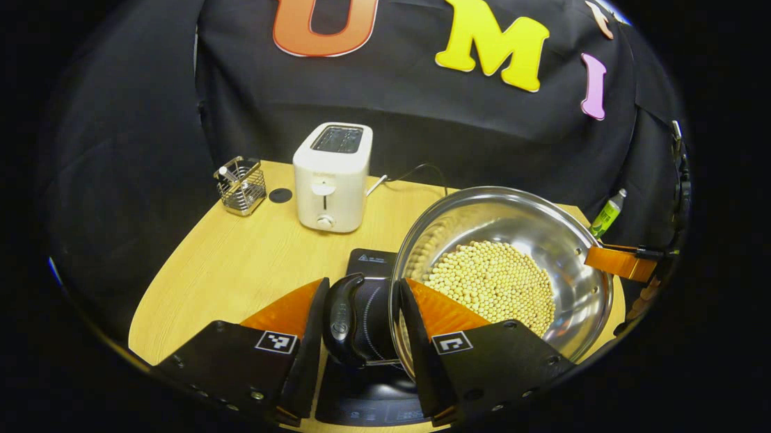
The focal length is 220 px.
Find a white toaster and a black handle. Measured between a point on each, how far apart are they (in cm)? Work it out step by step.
White toaster: at (331, 159), depth ≈ 32.4 cm
Black handle: at (340, 317), depth ≈ 10.3 cm
Gap in the image plane ≈ 13.4 cm
Depth gap = 32.4 - 10.3 = 22.1 cm
Straight-line distance = √(gap in the image plane² + depth gap²) = √(13.4² + 22.1²) = 25.8 cm
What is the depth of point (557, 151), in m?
0.551
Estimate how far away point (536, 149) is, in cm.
55.7
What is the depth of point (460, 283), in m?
0.192
